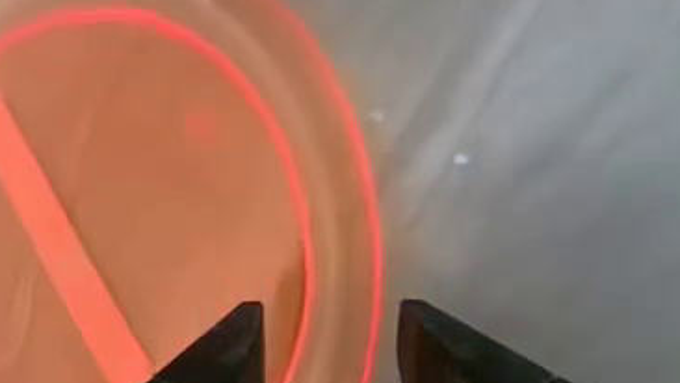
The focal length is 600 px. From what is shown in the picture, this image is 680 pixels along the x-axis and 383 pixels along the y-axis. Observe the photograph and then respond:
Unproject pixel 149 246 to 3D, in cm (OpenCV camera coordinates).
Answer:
(-4.6, 1.3, 14.3)

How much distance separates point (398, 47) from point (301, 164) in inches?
1.28

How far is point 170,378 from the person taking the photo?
72 mm

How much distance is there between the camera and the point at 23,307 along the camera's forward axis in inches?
5.94

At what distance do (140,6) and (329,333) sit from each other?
9.2 cm

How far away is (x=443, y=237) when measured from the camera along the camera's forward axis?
0.128m

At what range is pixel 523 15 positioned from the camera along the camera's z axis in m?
0.127

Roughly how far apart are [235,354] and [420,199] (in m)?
0.062

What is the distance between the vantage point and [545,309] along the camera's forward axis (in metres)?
0.121

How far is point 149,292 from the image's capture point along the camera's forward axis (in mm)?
142

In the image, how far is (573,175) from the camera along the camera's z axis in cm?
12.2

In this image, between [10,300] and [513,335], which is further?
[10,300]

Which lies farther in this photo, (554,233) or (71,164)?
(71,164)

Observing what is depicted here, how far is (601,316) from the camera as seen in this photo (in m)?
0.119

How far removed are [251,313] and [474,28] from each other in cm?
7.5

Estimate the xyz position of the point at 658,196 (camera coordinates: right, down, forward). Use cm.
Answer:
(5.9, 0.1, 11.8)

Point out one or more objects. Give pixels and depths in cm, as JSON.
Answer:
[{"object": "orange plate", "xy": [82, 205], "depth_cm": 14.8}]
